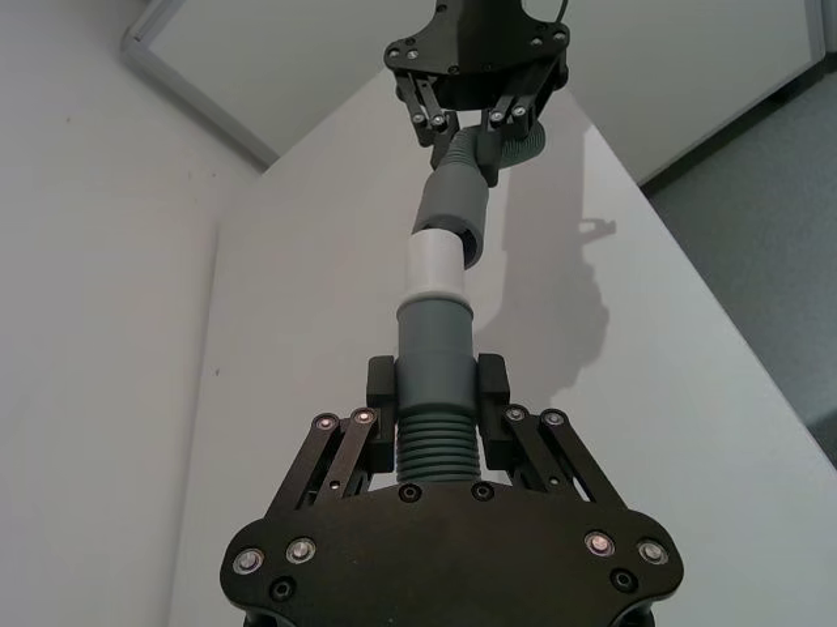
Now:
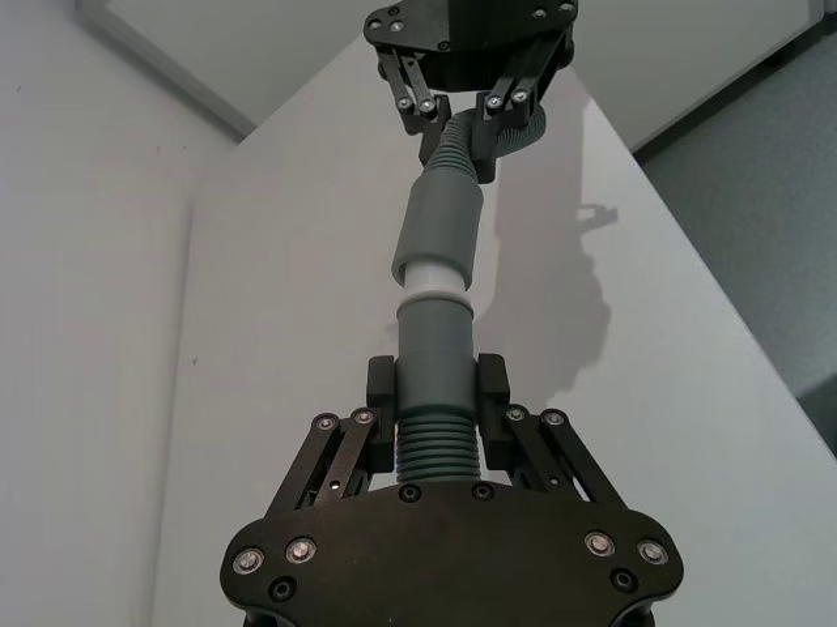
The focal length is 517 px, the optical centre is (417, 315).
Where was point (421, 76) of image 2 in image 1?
[433, 96]
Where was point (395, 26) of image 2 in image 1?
[411, 54]
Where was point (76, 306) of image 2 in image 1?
[109, 318]
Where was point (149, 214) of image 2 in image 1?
[178, 237]
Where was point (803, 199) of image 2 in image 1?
[812, 228]
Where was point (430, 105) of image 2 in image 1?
[441, 119]
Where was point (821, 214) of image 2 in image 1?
[830, 243]
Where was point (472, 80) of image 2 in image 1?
[478, 100]
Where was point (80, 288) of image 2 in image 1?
[113, 301]
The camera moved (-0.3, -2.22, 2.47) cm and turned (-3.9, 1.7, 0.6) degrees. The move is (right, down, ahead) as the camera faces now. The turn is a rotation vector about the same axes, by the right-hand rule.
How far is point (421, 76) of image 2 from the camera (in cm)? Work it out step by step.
Same point in image 1: (433, 96)
Lens distortion: small
Corrected for the turn = (433, 96) rotated by (3.9, -1.7, -0.6) degrees = (415, 53)
Shift in y = 53 - 76 = -23 px
Pixels from centre = 53 - 315 = -262 px
Depth = (focal length * move down - pixels from centre * move ahead) / shift = (517 * (-2.22) - (-262) * 2.47) / (-23) = (-1147.74 - (-647.14)) / (-23) = -500.6 / (-23) = 21.8 cm
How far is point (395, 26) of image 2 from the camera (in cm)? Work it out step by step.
Same point in image 1: (411, 54)
Lens distortion: small
Corrected for the turn = (411, 54) rotated by (3.9, -1.7, -0.6) degrees = (392, 8)
Shift in y = 8 - 26 = -18 px
Pixels from centre = 8 - 315 = -307 px
Depth = (focal length * move down - pixels from centre * move ahead) / shift = (517 * (-2.22) - (-307) * 2.47) / (-18) = (-1147.74 - (-758.29)) / (-18) = -389.45 / (-18) = 21.6 cm
